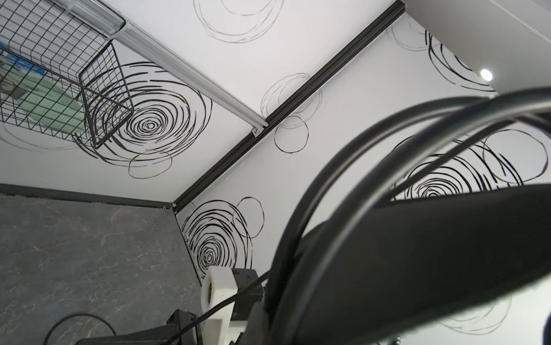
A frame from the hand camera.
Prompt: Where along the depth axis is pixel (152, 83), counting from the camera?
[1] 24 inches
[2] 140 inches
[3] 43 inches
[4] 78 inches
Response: [1]

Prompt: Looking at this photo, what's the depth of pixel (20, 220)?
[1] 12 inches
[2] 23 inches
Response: [2]

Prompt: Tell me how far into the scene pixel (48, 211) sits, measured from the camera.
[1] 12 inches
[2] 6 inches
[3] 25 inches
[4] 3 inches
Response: [3]

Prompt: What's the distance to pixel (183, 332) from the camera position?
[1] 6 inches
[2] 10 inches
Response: [2]

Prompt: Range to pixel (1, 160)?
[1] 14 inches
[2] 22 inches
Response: [2]

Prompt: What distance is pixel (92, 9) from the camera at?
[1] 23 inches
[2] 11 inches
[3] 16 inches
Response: [3]

